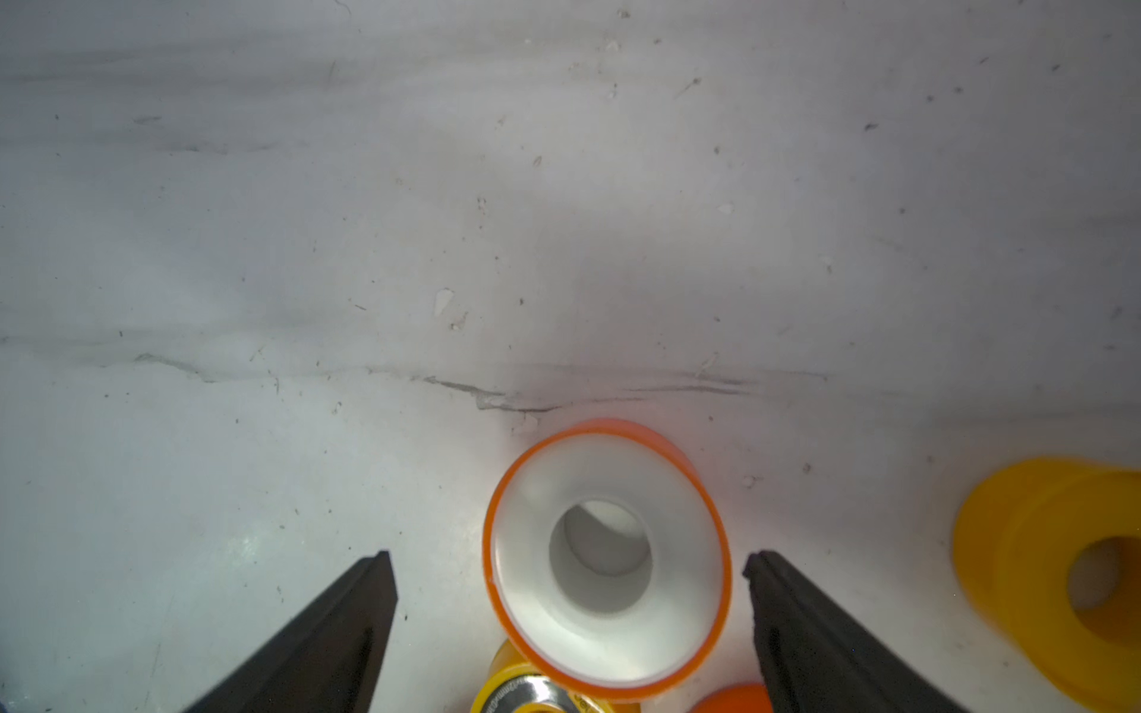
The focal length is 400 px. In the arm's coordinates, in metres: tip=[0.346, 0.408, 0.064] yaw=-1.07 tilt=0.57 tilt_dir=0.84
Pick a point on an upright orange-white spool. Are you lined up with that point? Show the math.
Upright orange-white spool: pixel (678, 557)
Spot straight below the gripper: (593, 512)
Offset right in the picture: about 0.027 m
Offset up in the picture: about -0.003 m
Picture right, in the arm's axes = (cos(yaw), sin(yaw)) = (cos(-1.07), sin(-1.07)) = (0.480, -0.877)
Picture up, in the arm's axes = (-sin(yaw), cos(yaw)) = (0.877, 0.480)
Move = offset right * picture right + offset up * picture up = 0.027 * (0.480, -0.877) + (-0.003) * (0.877, 0.480) = (0.010, -0.025) m
Goal = tip + move = (0.346, 0.408) + (0.010, -0.025) = (0.356, 0.383) m
Distance to move = sqrt(0.010^2 + (-0.025)^2) = 0.027 m
Lined up (within 0.02 m)? 0.027 >= 0.02, so no
